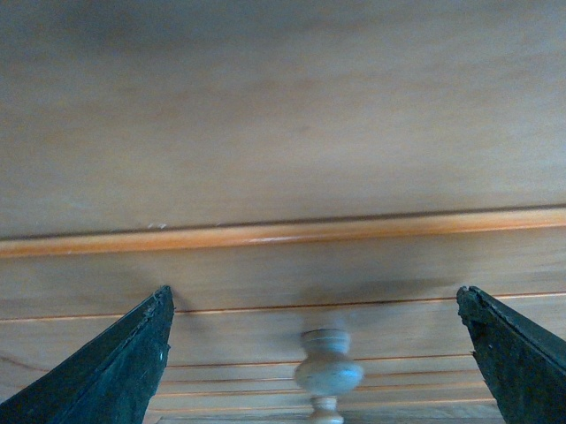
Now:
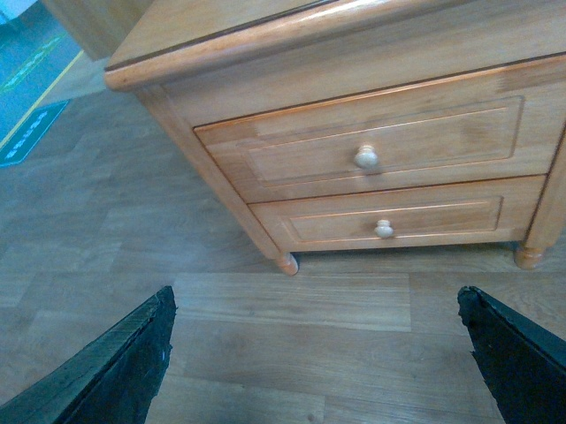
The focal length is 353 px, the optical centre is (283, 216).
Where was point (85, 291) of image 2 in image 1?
out of view
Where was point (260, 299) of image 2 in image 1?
out of view
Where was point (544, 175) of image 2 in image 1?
out of view
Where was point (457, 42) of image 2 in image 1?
out of view
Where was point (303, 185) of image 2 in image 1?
hidden
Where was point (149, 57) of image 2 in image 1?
out of view
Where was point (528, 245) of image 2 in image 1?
hidden
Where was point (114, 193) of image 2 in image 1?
out of view
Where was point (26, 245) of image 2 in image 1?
out of view
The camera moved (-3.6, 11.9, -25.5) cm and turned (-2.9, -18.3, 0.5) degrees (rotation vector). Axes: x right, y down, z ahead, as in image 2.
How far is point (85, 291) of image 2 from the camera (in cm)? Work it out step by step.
In image 1: out of view, so can't triangulate
Depth ~ 92.5 cm
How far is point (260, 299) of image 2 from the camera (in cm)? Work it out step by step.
In image 1: out of view, so can't triangulate
Depth ~ 72.6 cm
